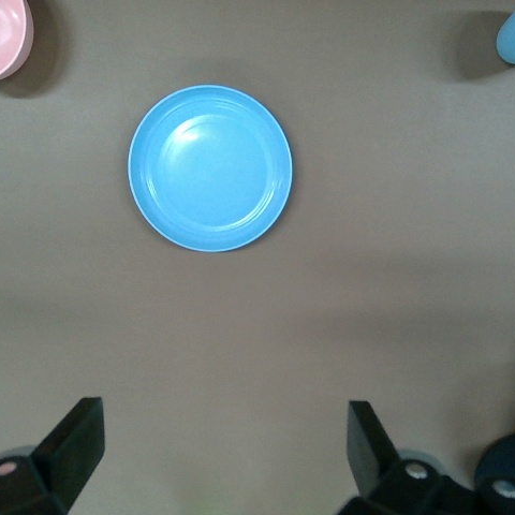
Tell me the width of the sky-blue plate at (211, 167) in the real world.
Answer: 20.1 cm
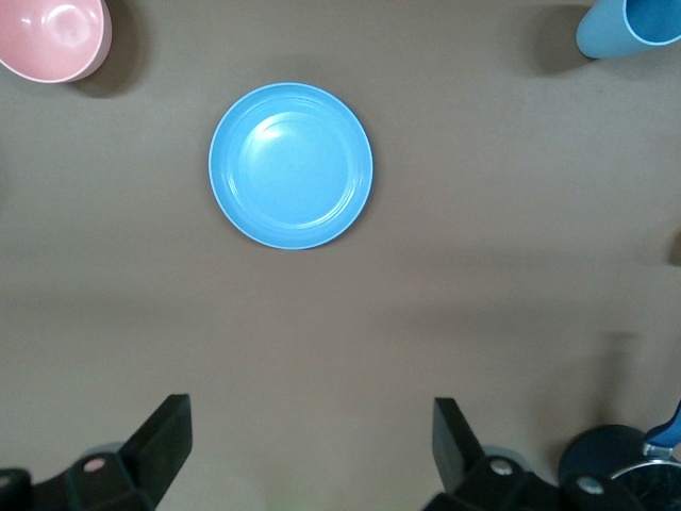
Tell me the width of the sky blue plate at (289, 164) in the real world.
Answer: 20.1 cm
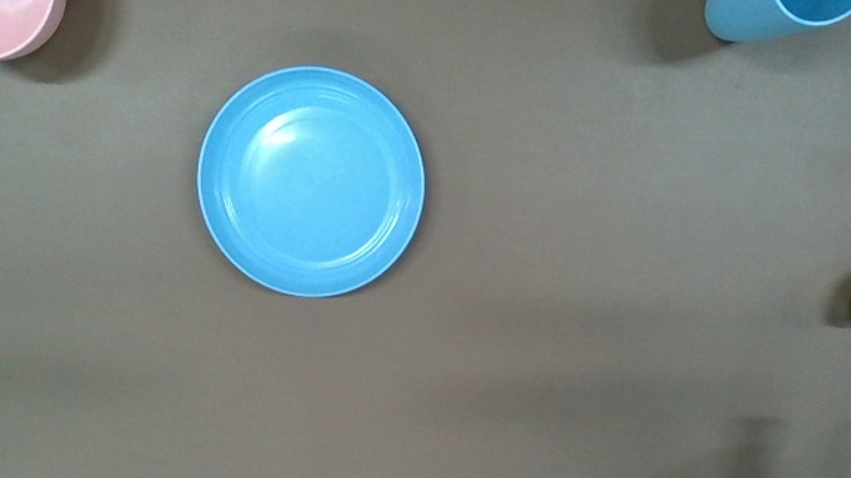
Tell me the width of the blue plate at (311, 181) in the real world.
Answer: 20.2 cm
